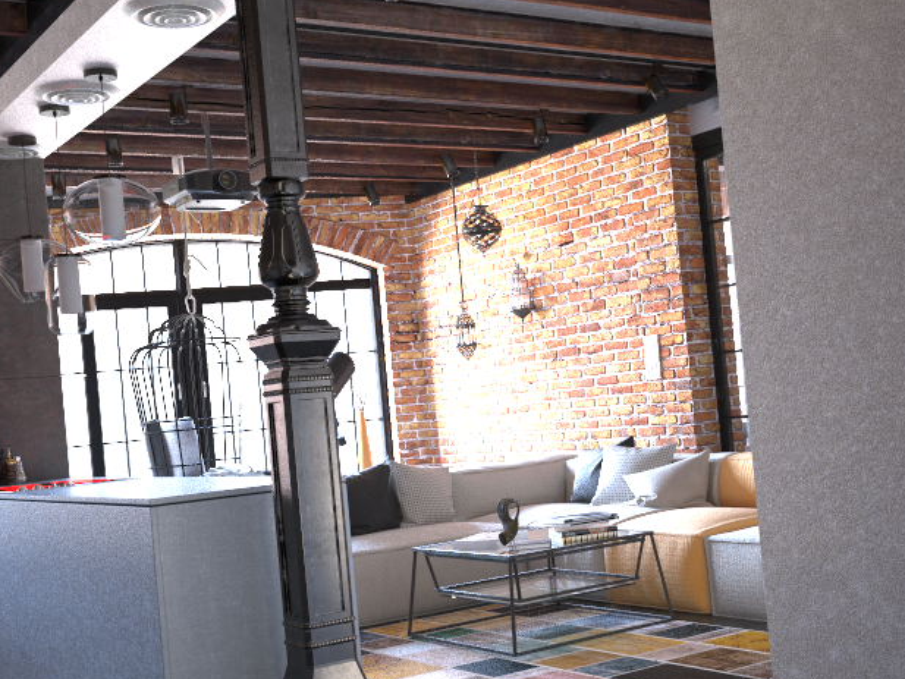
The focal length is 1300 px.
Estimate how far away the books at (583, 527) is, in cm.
561.5
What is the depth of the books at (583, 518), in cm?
559.5
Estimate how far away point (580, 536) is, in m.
5.58
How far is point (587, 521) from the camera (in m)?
5.59
